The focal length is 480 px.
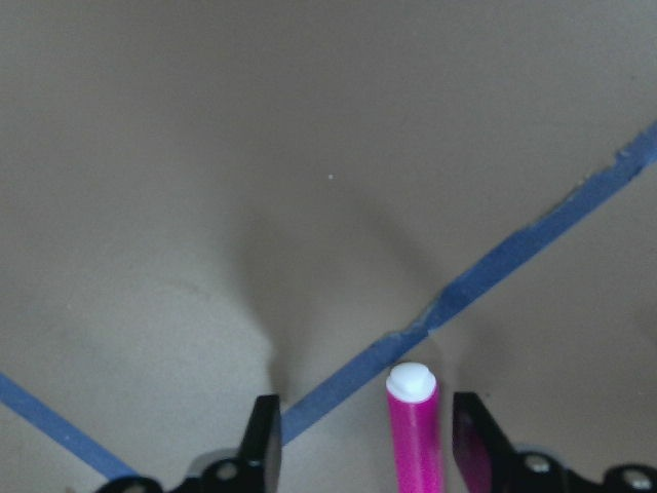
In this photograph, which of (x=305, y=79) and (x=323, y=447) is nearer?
(x=305, y=79)

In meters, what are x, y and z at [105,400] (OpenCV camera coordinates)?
(-0.074, 0.051, 0.157)

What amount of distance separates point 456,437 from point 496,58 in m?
0.11

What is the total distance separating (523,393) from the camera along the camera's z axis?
157mm

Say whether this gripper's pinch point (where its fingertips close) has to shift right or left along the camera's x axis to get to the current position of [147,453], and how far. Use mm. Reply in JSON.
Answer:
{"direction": "left", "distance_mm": 75}

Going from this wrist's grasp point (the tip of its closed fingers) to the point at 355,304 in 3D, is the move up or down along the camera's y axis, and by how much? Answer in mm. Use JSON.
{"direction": "up", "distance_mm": 40}

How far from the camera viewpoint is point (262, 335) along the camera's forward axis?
0.15m

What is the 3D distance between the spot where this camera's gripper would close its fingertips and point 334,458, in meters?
0.02

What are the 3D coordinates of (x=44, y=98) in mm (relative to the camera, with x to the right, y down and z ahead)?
(-75, -39, 125)

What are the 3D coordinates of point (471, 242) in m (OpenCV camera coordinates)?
(0.041, -0.001, 0.139)

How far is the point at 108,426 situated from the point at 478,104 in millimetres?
155

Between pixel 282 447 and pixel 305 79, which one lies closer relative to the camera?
pixel 305 79

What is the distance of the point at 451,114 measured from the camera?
0.417ft

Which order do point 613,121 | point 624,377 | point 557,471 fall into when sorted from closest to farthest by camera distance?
point 557,471, point 613,121, point 624,377

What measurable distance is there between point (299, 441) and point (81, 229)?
9.7 cm

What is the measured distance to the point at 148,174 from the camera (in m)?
0.13

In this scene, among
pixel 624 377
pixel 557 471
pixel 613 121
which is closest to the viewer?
pixel 557 471

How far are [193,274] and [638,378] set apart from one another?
146 millimetres

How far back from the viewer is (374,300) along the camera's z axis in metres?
0.14

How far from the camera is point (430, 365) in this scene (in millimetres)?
153

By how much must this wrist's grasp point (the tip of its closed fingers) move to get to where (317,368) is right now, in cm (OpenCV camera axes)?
(-1.6, -1.9, -0.7)

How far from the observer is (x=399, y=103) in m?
0.13

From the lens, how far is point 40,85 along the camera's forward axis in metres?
0.12

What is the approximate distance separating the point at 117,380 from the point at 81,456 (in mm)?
36

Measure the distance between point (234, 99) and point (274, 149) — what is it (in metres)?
0.02

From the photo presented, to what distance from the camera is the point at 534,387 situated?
6.13 inches

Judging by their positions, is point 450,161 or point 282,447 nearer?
point 450,161
